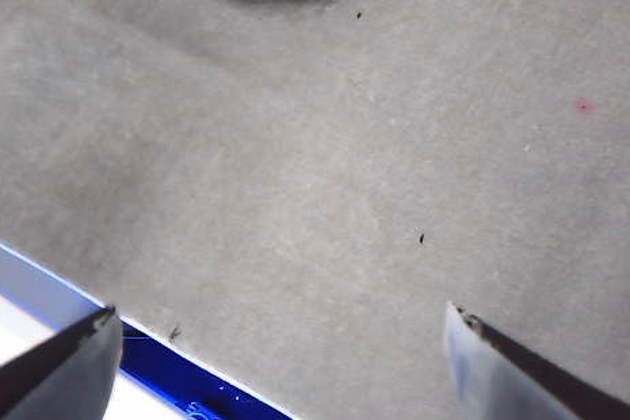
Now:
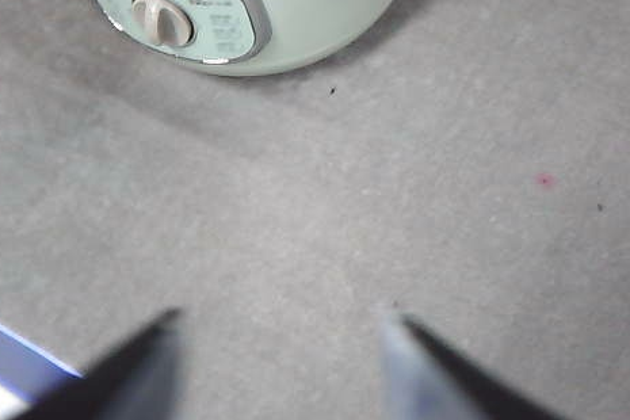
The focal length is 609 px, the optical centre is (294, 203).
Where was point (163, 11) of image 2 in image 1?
out of view
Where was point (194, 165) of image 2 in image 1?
[215, 97]
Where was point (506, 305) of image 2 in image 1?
[538, 236]
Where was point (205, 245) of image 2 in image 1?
[228, 178]
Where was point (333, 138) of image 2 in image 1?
[360, 66]
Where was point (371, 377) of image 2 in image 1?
[398, 309]
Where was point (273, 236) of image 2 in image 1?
[297, 168]
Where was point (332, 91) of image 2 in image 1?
[359, 16]
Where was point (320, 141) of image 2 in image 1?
[345, 69]
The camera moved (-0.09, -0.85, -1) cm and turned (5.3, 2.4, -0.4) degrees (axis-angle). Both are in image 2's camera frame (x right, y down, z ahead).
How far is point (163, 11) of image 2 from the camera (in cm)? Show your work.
Same point in image 1: out of view, so can't triangulate
Depth ≈ 37.4 cm
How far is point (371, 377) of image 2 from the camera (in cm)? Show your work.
Same point in image 1: (398, 309)
Lens distortion: small
Without the rotation = (398, 309) rotated by (-5.3, -2.4, 0.4) degrees = (373, 368)
Parallax in y = 368 - 377 = -9 px, too small to triangulate
Depth ≈ 36.9 cm
